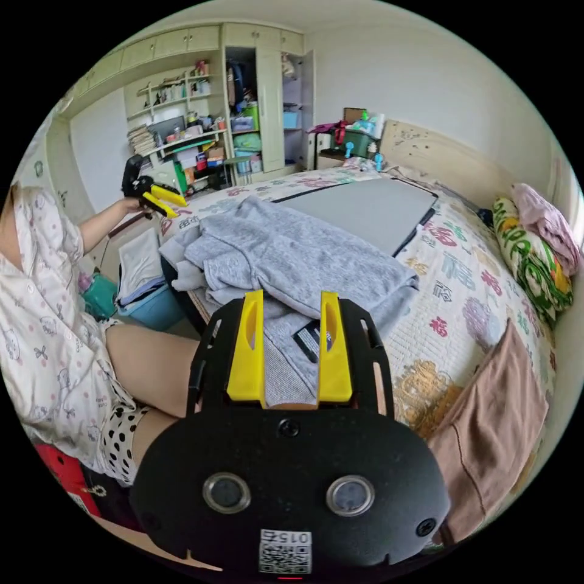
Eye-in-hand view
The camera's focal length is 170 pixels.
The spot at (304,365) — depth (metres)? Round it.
Depth: 0.32 metres.
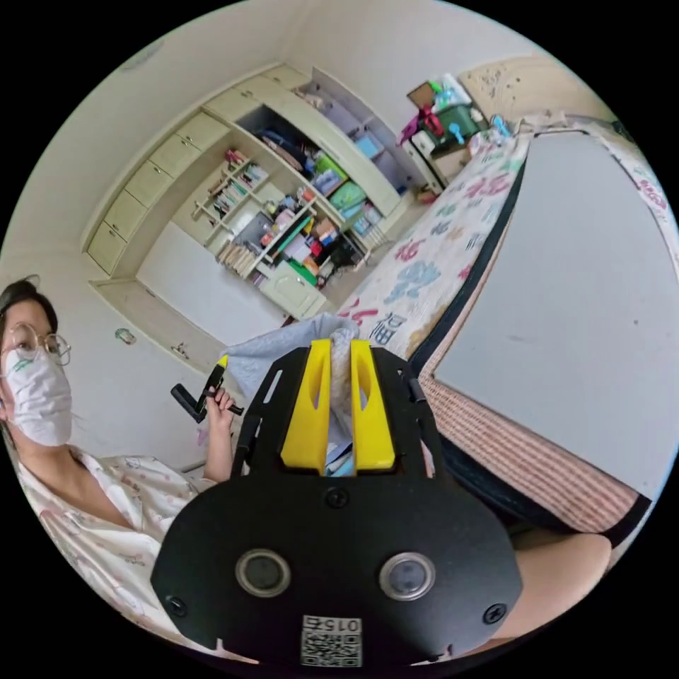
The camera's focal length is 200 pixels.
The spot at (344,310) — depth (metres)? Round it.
Depth: 0.80 metres.
